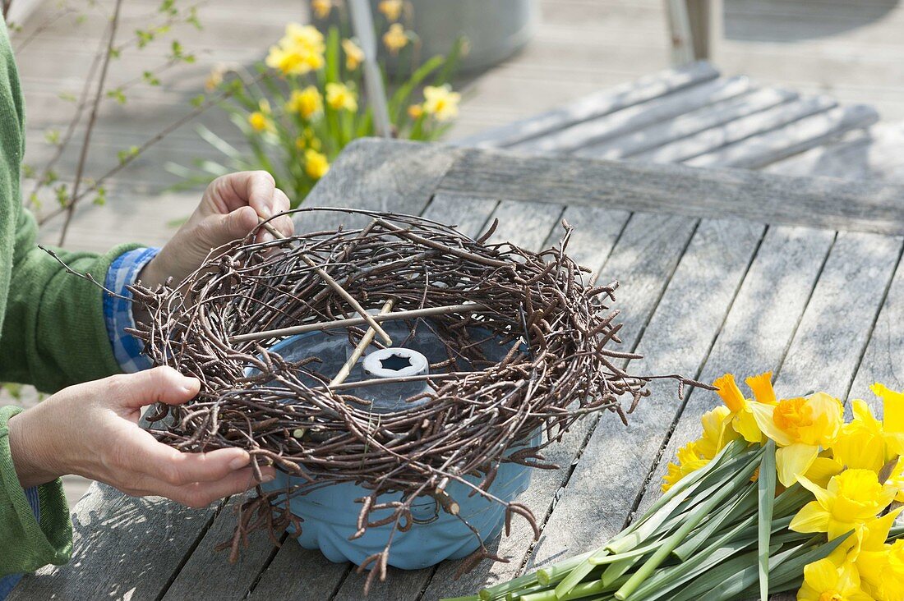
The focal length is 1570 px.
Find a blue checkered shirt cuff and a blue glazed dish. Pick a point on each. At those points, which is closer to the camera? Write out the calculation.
Blue checkered shirt cuff: at (124, 309), depth ≈ 145.1 cm
Blue glazed dish: at (425, 511), depth ≈ 110.4 cm
Depths: 110.4 < 145.1
Answer: blue glazed dish
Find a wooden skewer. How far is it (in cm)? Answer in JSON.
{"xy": [359, 321], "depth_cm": 117.6}
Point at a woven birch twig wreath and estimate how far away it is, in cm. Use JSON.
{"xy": [345, 421], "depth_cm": 105.7}
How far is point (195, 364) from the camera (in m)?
1.13
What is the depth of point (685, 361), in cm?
138.0
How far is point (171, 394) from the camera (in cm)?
109.1
